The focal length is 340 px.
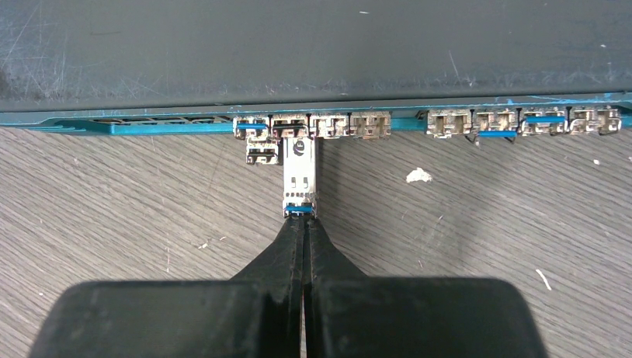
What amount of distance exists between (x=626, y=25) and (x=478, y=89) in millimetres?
47

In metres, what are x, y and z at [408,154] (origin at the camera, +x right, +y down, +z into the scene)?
(0.040, -0.011, 0.144)

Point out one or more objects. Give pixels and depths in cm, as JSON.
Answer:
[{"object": "small silver plug", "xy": [300, 176], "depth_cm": 13.4}]

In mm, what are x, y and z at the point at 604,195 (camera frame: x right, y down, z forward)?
(114, 6, 133)

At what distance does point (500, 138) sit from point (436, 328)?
0.421 ft

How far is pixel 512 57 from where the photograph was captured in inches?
4.15

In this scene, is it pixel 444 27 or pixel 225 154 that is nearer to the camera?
pixel 444 27

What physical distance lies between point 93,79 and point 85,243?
0.307ft

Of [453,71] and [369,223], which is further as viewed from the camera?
[369,223]

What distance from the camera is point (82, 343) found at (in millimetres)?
30

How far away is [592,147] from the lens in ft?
0.437

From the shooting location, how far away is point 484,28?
0.106 meters

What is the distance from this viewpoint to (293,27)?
4.45 inches

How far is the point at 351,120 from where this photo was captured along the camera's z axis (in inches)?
4.73

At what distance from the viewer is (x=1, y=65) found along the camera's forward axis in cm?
12.5

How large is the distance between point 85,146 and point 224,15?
10.9cm

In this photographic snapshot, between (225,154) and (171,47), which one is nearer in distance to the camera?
(171,47)

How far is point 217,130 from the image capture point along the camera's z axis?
0.146 metres
